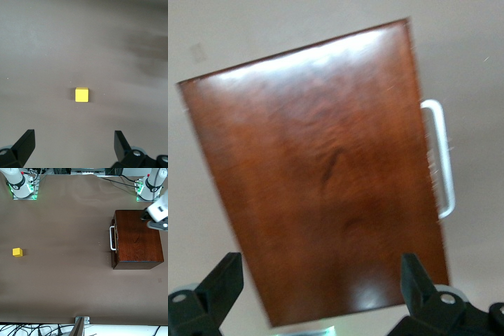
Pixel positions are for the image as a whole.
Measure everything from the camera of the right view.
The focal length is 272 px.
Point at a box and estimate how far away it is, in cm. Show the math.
Location: (318, 175)
Edges: (296, 49), (370, 309)
Span in pixels = √((370 - 296)² + (309 - 49)²) = 270 px
Physical span ≈ 34.6 cm
Distance = focal length · physical span / span in pixels = 272 · 34.6 / 270 = 34.9 cm
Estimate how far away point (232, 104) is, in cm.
29.9
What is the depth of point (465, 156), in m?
0.51
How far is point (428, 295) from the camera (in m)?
0.11
